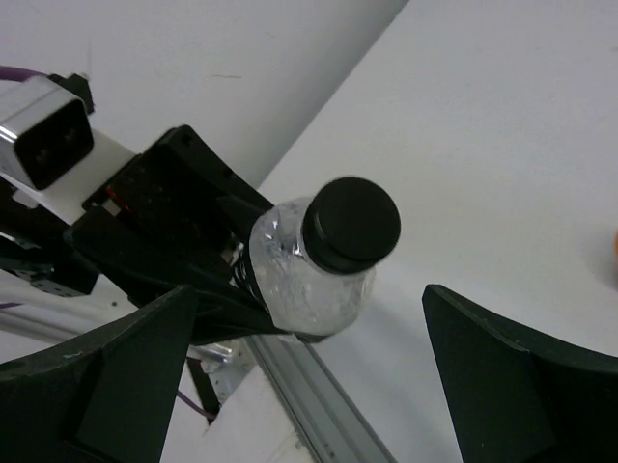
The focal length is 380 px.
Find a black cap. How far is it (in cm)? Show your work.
Position in the image: (351, 222)
Opposite edges: (314, 262), (384, 191)
Size in pixels = sqrt((384 - 314)^2 + (262 - 191)^2) = 100 px
Real size ≈ 3.4 cm
Depth = focal length * real size / size in pixels = 380 * 3.4 / 100 = 12.9 cm
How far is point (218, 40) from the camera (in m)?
0.79
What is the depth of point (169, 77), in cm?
77.1
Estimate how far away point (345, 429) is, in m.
0.45
